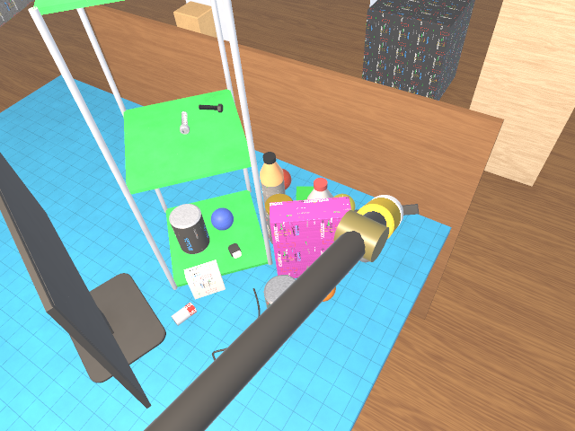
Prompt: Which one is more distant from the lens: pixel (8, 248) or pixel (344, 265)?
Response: pixel (8, 248)

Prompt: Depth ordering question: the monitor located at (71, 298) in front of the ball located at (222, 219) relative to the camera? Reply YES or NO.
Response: YES

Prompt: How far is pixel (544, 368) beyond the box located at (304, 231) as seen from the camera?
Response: roughly 80.8 centimetres

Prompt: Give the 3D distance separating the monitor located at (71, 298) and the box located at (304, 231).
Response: roughly 43.8 centimetres

